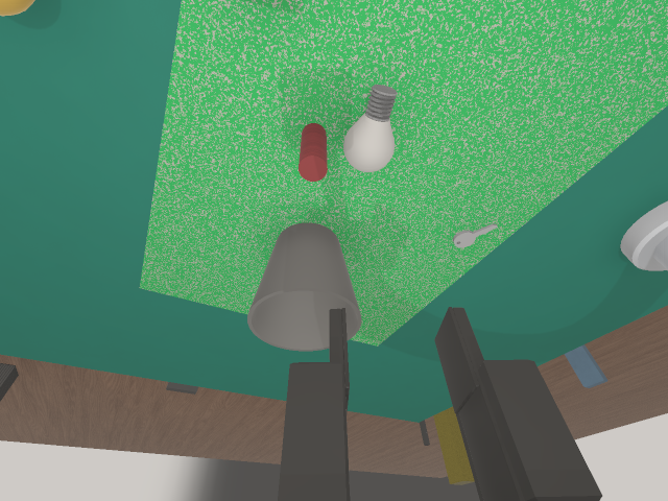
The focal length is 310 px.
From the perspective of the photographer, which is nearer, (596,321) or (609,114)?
(609,114)

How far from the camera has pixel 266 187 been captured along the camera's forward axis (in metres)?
0.264

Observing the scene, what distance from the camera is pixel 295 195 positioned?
10.65 inches

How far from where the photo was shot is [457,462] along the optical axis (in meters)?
1.925

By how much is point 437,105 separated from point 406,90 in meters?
0.026

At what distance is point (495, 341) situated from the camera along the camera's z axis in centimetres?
46.2

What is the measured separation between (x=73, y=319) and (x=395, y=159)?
0.429 meters

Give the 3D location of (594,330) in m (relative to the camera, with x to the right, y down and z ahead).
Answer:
(0.372, 0.114, 0.448)

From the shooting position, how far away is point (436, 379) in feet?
1.804

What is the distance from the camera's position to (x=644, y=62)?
20.6 centimetres

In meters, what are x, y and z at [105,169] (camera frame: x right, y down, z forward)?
(-0.181, -0.064, 0.248)

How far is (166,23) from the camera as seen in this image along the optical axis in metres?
0.184

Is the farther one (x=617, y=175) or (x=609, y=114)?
(x=617, y=175)

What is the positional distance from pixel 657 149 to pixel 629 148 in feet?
0.076

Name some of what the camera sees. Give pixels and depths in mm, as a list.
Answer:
- bulb (372, 133): 203 mm
- cylinder (313, 152): 195 mm
- key (471, 236): 306 mm
- cup (304, 269): 236 mm

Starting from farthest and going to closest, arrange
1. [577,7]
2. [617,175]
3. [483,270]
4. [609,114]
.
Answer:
[483,270], [617,175], [609,114], [577,7]

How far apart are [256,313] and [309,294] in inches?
2.71

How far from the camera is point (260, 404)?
261.0cm
